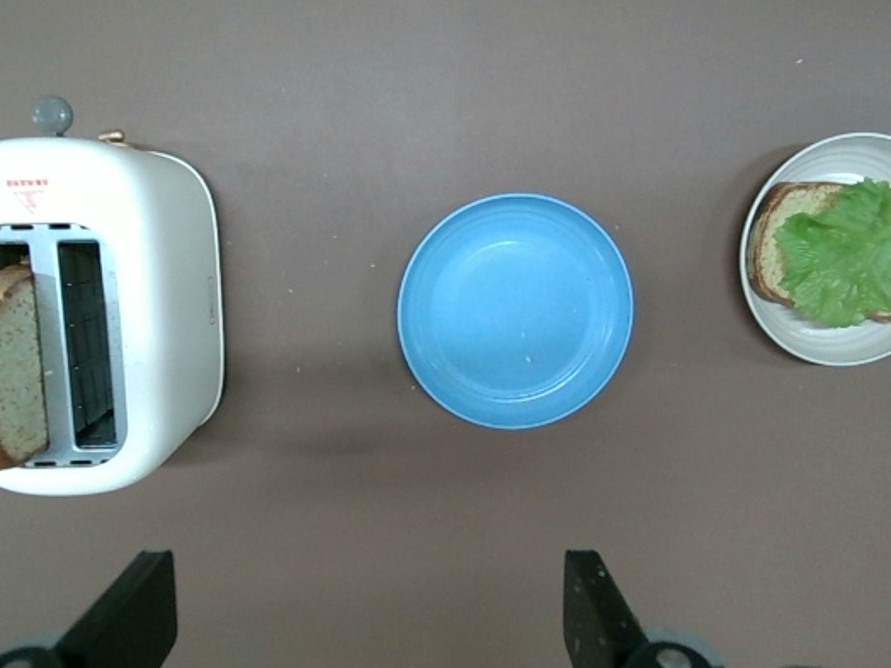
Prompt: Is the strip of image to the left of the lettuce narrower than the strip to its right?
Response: no

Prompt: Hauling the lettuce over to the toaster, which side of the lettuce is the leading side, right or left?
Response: left

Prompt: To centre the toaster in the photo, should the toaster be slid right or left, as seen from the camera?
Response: right

